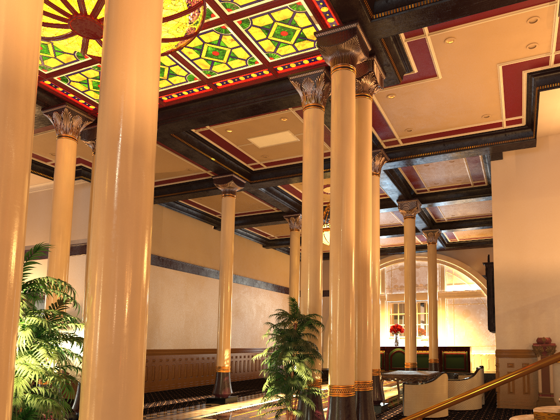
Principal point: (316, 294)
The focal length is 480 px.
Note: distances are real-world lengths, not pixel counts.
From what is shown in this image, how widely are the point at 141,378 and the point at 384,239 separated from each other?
19.3 meters

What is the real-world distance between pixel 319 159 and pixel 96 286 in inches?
220

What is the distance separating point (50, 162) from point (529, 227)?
477 inches

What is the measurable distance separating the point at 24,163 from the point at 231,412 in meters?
8.71

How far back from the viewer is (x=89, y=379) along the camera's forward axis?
2.69 m

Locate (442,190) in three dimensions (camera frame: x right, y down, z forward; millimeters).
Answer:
(3812, -3223, 14641)

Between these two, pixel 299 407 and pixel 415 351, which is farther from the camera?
pixel 415 351

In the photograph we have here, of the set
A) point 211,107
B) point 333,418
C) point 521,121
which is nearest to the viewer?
point 333,418

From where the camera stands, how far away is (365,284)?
23.6 feet

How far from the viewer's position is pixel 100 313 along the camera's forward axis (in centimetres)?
272

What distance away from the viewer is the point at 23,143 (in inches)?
86.5

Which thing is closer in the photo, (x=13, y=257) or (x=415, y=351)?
(x=13, y=257)

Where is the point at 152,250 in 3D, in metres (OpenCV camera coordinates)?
(-5.27, -1.40, 15.17)

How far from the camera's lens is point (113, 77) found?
287 cm

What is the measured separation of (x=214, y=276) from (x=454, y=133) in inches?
417

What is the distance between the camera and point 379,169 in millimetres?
10995

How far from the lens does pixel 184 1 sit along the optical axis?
625 cm

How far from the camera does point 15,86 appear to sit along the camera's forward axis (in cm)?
216

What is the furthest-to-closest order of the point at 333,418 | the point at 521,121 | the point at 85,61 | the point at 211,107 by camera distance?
the point at 521,121 → the point at 211,107 → the point at 85,61 → the point at 333,418

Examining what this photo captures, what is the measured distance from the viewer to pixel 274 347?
21.4 feet

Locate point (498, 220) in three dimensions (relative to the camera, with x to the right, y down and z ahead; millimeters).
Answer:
(4308, -1772, 11380)

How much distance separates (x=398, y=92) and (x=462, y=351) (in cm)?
1276

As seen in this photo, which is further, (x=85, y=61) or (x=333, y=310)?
(x=85, y=61)
